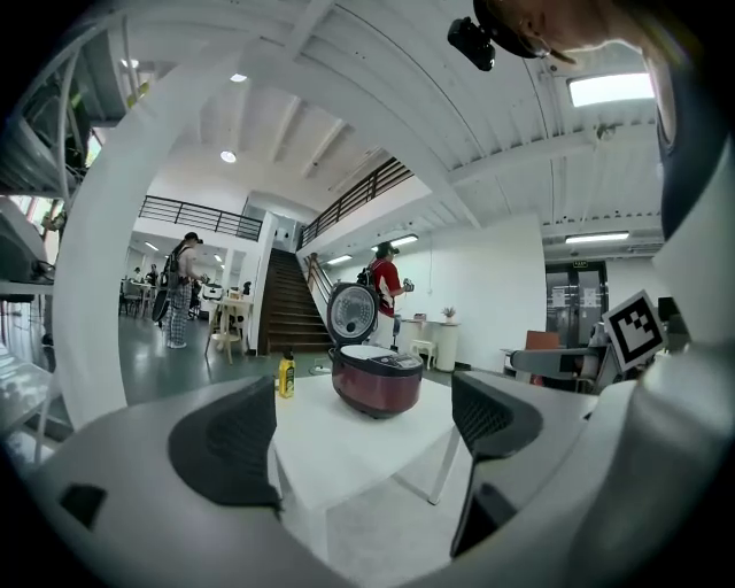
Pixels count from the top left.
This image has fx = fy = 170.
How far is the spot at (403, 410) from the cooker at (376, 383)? about 0.14 m
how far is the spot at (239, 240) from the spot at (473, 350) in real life about 6.60 m
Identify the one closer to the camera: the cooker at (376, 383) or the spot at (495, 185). the cooker at (376, 383)
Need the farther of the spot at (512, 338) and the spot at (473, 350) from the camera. the spot at (473, 350)
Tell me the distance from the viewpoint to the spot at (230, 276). about 4.50 m
